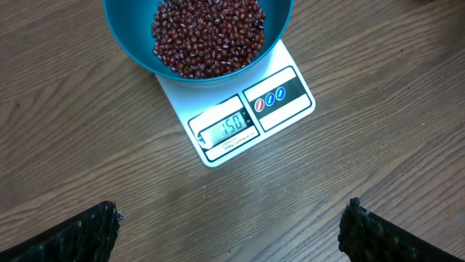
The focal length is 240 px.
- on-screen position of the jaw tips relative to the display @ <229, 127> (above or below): below
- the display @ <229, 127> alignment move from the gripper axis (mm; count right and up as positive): [-5, -45]
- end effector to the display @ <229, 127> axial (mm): 179
